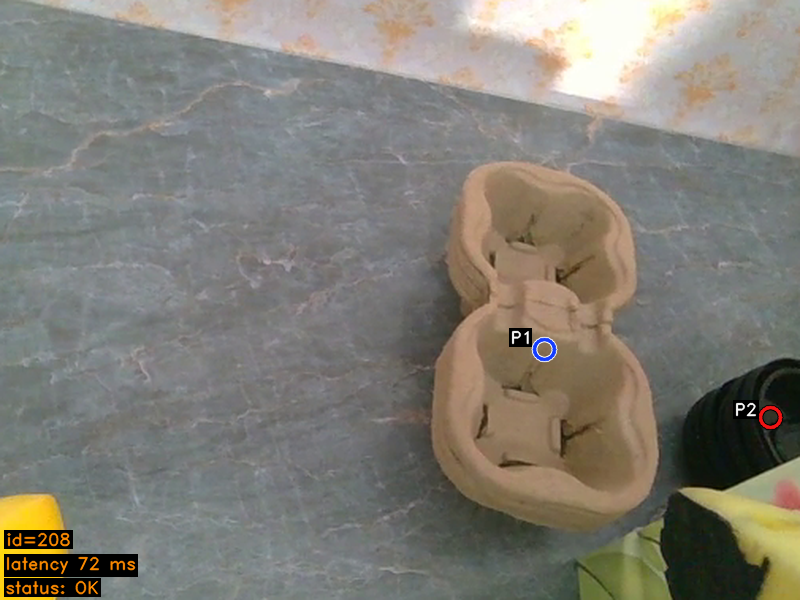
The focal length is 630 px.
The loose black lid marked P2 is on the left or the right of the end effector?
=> right
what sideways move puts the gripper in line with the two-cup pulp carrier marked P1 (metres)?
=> 0.098 right
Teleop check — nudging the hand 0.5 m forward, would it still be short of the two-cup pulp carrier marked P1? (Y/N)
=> N
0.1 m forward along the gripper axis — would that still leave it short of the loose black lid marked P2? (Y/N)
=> Y
